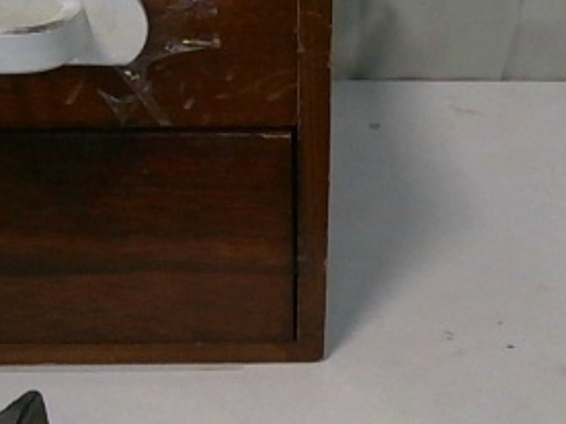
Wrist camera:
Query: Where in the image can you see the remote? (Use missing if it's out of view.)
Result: missing
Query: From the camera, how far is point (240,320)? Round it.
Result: ~36 centimetres
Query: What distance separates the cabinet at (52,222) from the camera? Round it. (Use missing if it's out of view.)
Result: ~33 centimetres
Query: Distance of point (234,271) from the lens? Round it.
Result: ~34 centimetres
